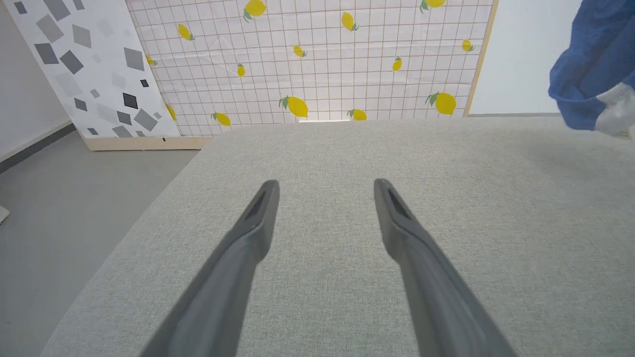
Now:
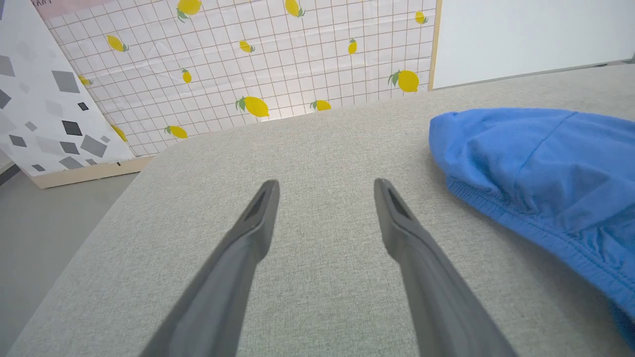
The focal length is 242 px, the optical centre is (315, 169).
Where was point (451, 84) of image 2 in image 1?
[487, 112]
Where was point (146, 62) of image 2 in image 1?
[207, 53]
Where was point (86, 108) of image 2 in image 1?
[147, 85]
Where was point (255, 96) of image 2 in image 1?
[298, 97]
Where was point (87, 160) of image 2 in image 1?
[137, 132]
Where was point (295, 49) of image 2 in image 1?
[343, 59]
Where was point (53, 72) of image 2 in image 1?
[125, 49]
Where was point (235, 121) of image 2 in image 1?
[276, 117]
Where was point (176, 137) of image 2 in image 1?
[220, 124]
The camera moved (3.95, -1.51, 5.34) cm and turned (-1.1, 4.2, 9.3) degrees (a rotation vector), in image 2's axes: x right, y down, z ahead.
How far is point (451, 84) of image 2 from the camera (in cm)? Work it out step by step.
Match in image 1: (487, 112)
Lens distortion: small
Corrected for the turn = (487, 112) rotated by (1.1, -4.2, -9.3) degrees = (451, 85)
Parallax in y = 85 - 84 = 1 px, too small to triangulate
Estimated depth ≈ 111.0 cm
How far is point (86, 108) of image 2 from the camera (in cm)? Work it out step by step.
Match in image 1: (147, 85)
Lens distortion: too large to triangulate
Estimated depth ≈ 87.4 cm
